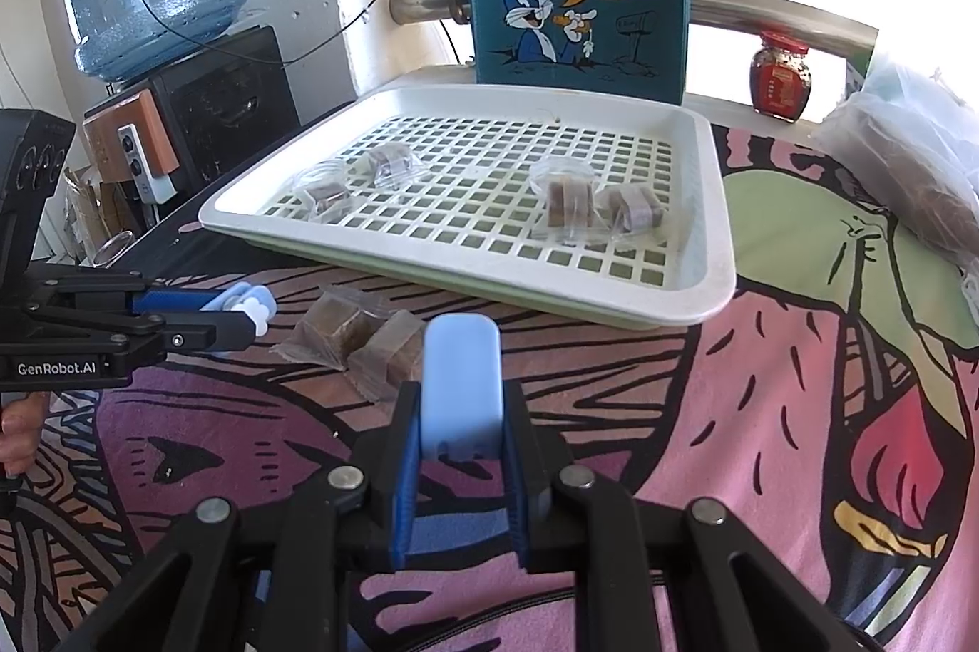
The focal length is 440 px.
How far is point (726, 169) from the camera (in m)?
0.293
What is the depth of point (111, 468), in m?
0.148
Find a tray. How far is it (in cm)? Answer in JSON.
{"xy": [456, 231], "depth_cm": 24.2}
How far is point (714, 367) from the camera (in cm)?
16.5
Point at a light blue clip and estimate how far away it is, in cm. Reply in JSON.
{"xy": [460, 411], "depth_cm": 10.4}
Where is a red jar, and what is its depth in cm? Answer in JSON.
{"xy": [781, 77], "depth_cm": 36.3}
